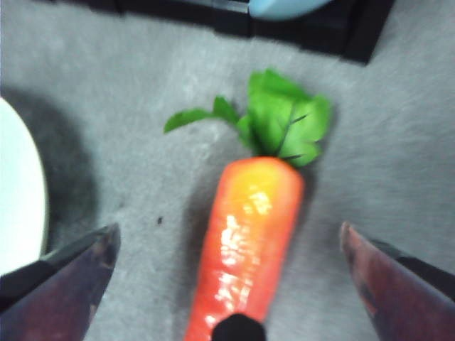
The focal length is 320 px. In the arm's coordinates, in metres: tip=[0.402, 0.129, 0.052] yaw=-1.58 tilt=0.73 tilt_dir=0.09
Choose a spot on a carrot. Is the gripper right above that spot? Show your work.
Carrot: pixel (249, 241)
Going straight down, the gripper lands at: (233, 231)
Gap right in the image: about 0.007 m
Gap up in the image: about -0.003 m
Image right, in the arm's axes = (cos(yaw), sin(yaw)) = (cos(-1.58), sin(-1.58)) = (-0.009, -1.000)
Image up, in the arm's axes = (-sin(yaw), cos(yaw)) = (1.000, -0.009)
Move = gap right * image right + gap up * image up = 0.007 * (-0.009, -1.000) + (-0.003) * (1.000, -0.009) = (-0.003, -0.007) m
Goal = tip + move = (0.402, 0.129) + (-0.003, -0.007) = (0.399, 0.122) m
Distance to move = sqrt((-0.003)^2 + (-0.007)^2) = 0.008 m
Lined up (within 0.02 m)? 0.008 < 0.02, so yes
